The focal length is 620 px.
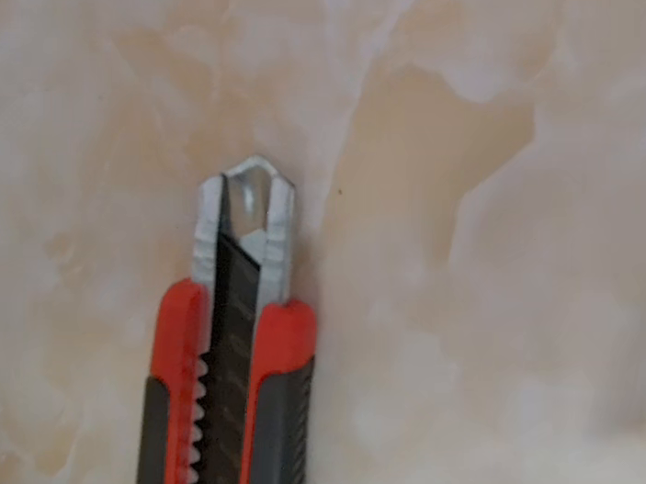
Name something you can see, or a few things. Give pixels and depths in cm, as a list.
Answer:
- art knife (235,450): 12.2 cm

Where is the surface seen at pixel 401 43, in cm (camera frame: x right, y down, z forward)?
(1.4, -3.2, 10.4)

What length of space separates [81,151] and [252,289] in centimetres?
4.5

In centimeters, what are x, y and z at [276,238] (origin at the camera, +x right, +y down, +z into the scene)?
(-0.8, -0.1, 11.2)

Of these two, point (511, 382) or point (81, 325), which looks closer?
point (511, 382)

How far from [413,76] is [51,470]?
115 millimetres

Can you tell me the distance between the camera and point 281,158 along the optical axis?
116 mm

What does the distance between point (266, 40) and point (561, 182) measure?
0.057 m

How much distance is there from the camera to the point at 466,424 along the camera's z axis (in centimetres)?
11.4

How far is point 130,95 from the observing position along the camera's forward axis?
12.3 centimetres

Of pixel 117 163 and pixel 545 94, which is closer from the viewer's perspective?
pixel 545 94

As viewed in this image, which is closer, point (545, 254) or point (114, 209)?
point (545, 254)

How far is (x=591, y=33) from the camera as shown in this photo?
94mm

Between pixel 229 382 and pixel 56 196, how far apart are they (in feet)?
0.168

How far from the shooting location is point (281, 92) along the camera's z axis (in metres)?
0.113

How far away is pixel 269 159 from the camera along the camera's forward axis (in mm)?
117

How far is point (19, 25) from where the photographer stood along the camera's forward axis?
0.420 ft

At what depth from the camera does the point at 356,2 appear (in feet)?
0.346
